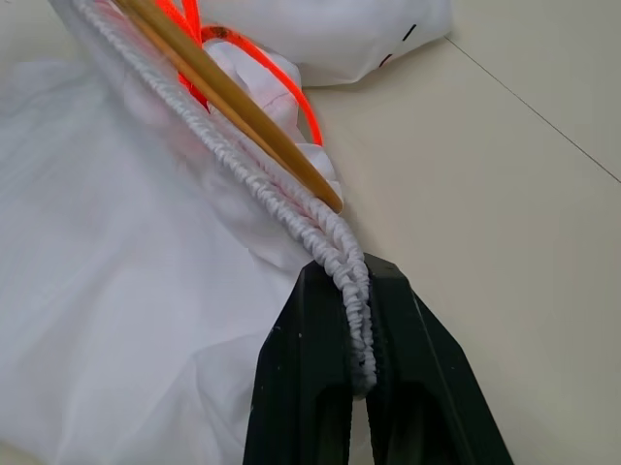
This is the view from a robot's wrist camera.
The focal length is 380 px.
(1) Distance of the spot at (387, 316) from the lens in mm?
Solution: Looks like 65 mm.
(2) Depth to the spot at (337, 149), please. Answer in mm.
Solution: It's 231 mm away.
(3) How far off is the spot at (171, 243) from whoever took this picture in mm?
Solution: I'd estimate 181 mm.
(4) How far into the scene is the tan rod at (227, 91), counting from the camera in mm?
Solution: About 92 mm from the camera.
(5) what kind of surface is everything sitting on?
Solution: A smooth cream-colored surface with a thin dark line
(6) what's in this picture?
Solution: Black gripper jaws hold a looped white braided cord, with tan sticks, white fabric and a bright orange-red cord or strip nearby on a pale surface.
